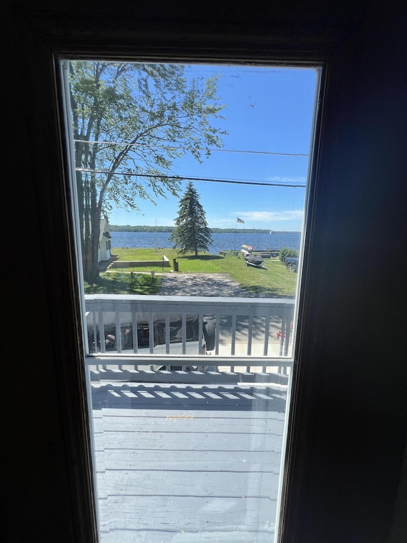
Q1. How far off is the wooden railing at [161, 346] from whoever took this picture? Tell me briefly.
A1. About 3.56 m from the camera.

